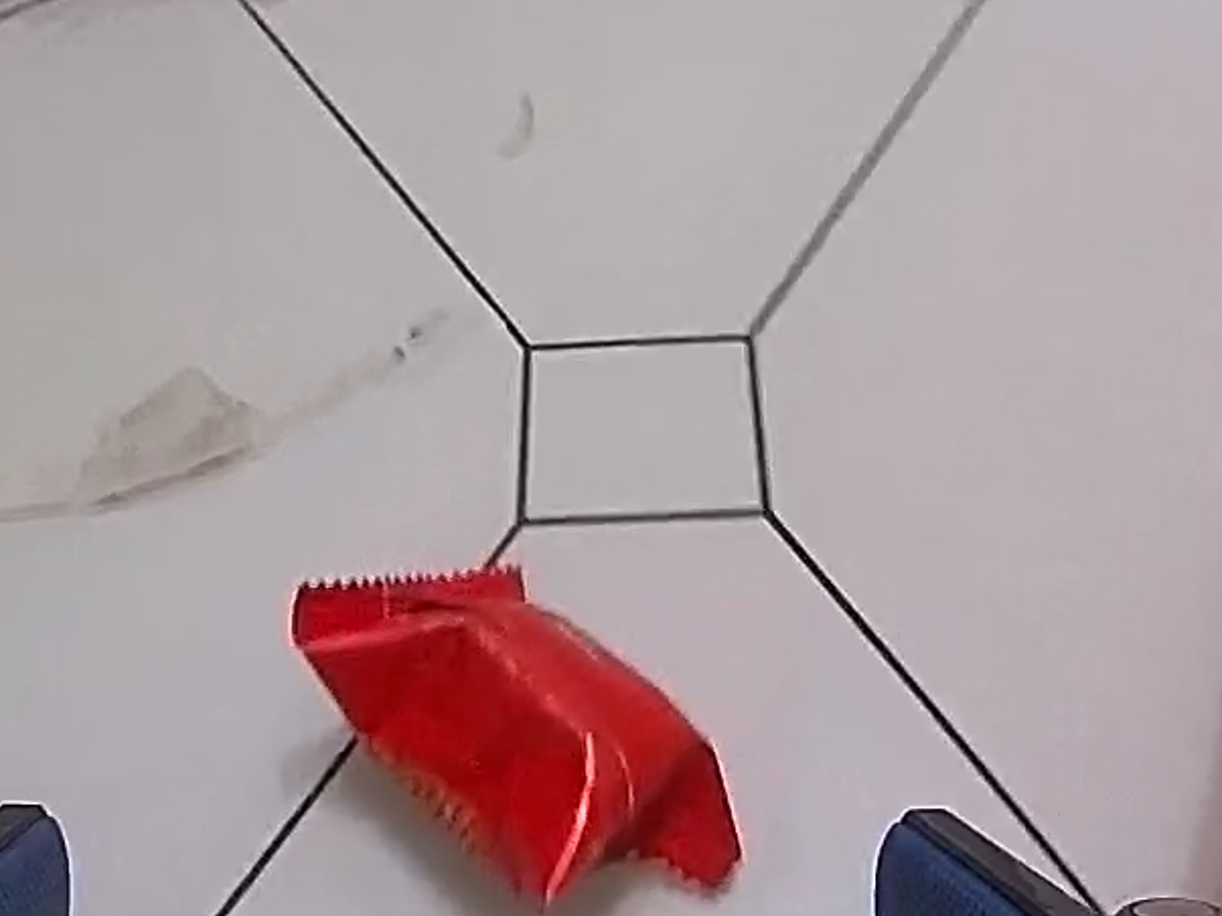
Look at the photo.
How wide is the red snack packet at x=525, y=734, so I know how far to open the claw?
34 mm
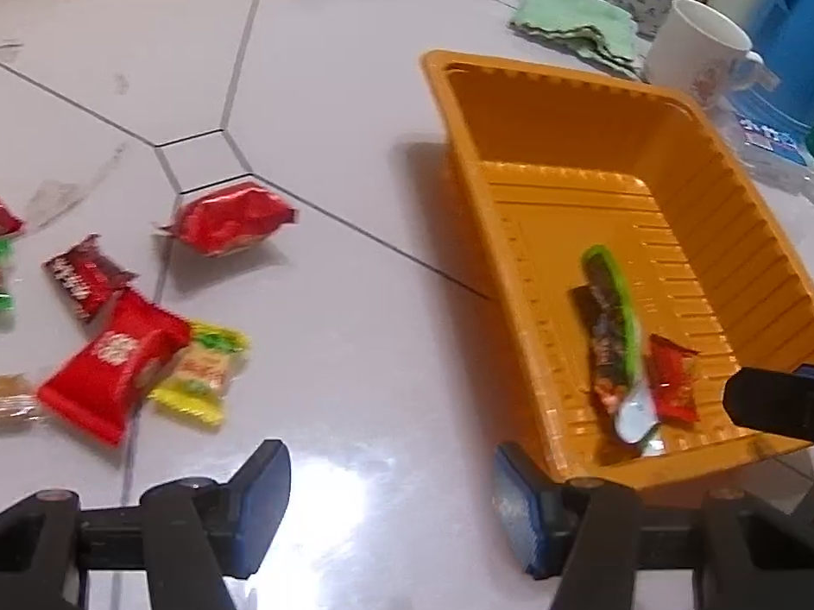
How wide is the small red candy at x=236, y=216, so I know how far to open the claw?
32 mm
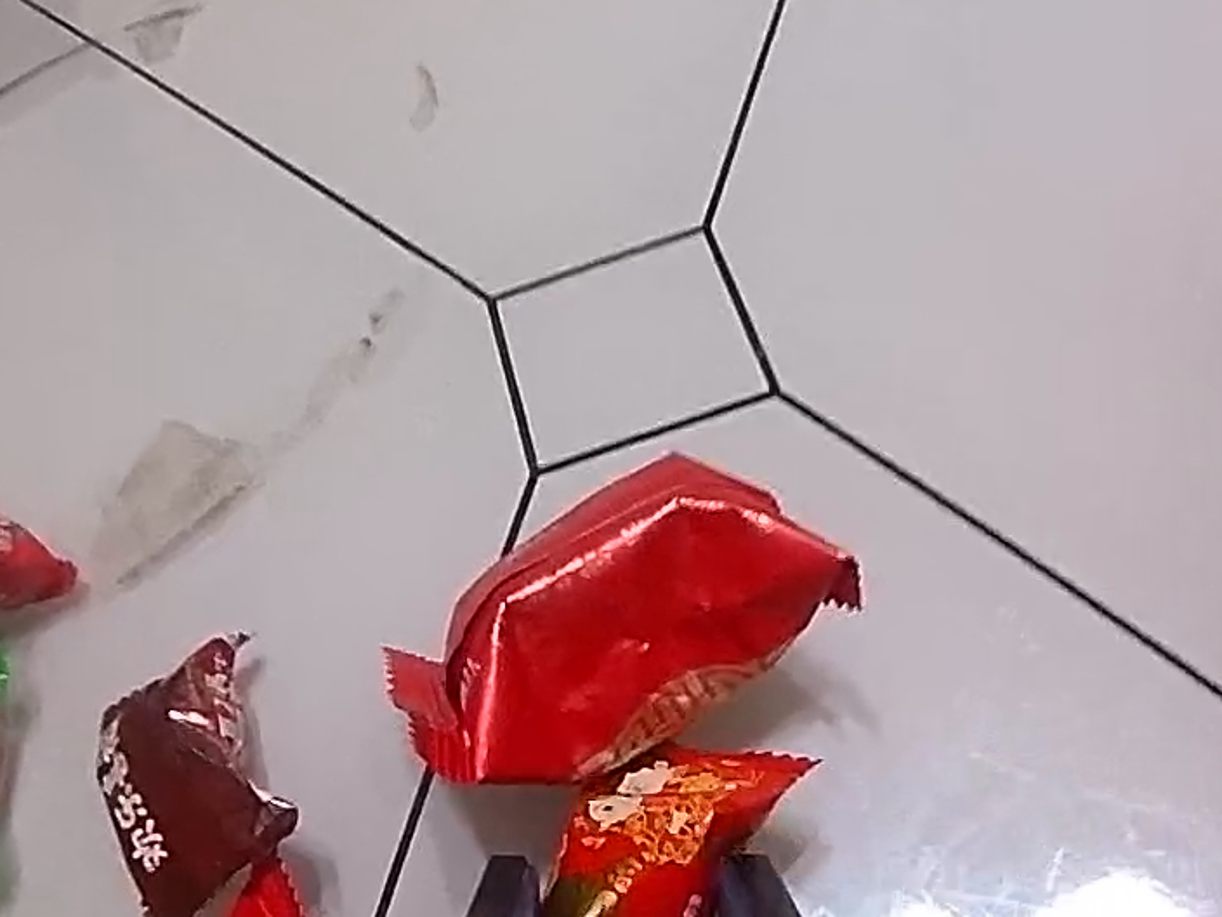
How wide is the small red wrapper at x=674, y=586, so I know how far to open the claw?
34 mm
